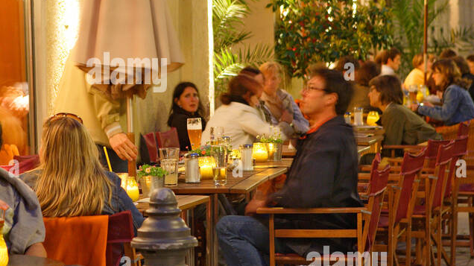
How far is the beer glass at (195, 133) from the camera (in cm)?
864.8
